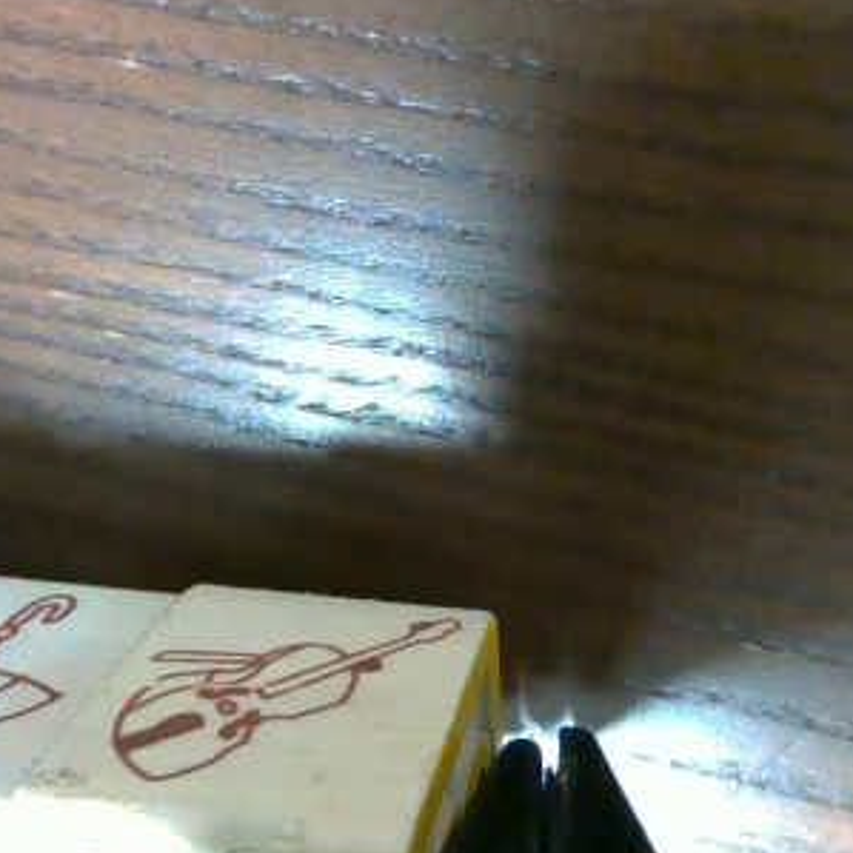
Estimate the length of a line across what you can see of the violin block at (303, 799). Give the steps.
True size ~ 3.5 cm
Opposite edges: (29, 773), (458, 814)
Size in pixels = sqrt((458 - 29)**2 + (814 - 773)**2) = 431 px
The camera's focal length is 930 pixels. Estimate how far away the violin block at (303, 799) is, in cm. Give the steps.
Distance from the camera = focal length * true size / size in pixels = 930 * 3.5 / 431 = 7.6 cm
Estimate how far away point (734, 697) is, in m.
0.099
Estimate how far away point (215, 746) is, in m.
0.077
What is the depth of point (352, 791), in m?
0.073
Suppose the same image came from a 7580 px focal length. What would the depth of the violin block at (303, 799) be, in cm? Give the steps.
Distance from the camera = focal length * true size / size in pixels = 7580 * 3.5 / 431 = 61.6 cm
